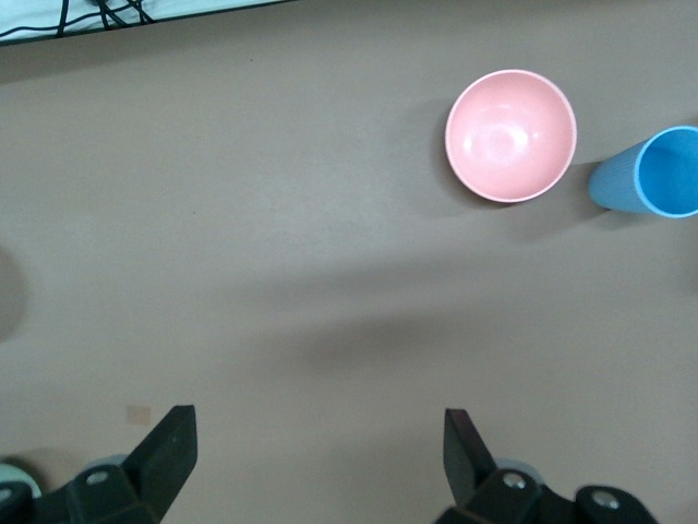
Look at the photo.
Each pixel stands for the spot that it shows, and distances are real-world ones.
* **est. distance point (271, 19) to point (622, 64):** 41 cm
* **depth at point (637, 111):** 48 cm
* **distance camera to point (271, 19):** 48 cm
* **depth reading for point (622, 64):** 48 cm
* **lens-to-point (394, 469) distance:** 52 cm
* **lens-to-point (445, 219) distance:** 50 cm
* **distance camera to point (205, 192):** 50 cm
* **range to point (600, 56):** 48 cm
